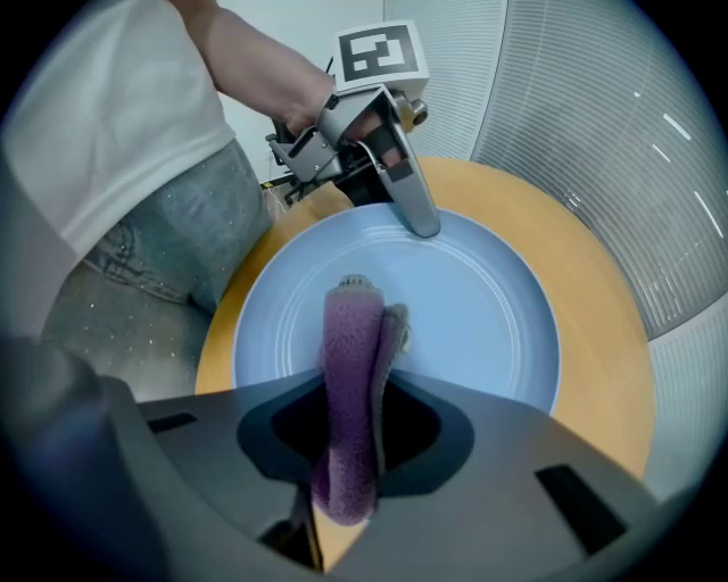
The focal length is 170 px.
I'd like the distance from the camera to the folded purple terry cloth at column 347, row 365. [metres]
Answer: 0.075 m
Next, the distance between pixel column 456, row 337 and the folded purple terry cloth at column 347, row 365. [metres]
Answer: 0.102 m
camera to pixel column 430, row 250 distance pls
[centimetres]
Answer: 16.4 cm
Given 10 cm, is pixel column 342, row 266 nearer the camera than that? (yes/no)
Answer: no
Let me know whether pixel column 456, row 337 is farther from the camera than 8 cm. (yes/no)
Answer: yes
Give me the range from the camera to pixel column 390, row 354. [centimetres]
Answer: 7.6 cm
